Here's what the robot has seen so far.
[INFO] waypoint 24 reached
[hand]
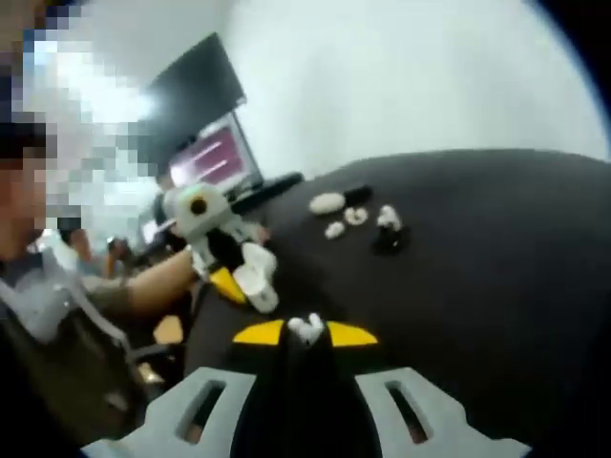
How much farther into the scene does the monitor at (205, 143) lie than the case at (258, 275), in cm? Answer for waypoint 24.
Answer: 54.3 cm
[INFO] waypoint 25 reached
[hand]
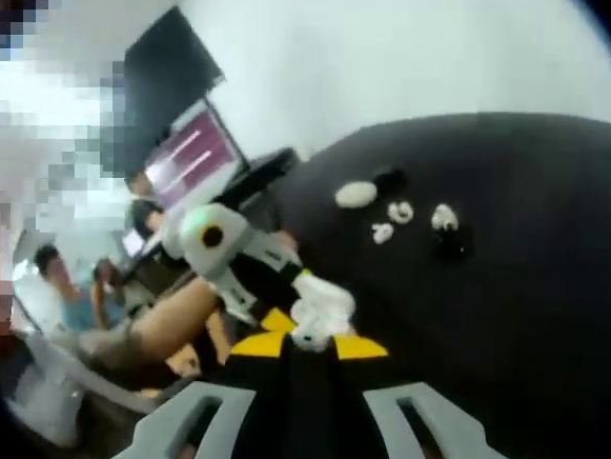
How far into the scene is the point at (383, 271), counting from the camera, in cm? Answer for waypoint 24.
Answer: 15.2 cm
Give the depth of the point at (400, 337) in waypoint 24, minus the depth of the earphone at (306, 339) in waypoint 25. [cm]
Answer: -2.4 cm
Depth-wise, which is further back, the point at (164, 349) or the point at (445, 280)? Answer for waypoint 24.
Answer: The point at (164, 349)
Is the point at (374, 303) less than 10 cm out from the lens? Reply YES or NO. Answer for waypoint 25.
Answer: NO
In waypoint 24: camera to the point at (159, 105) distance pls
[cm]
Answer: 56.7 cm
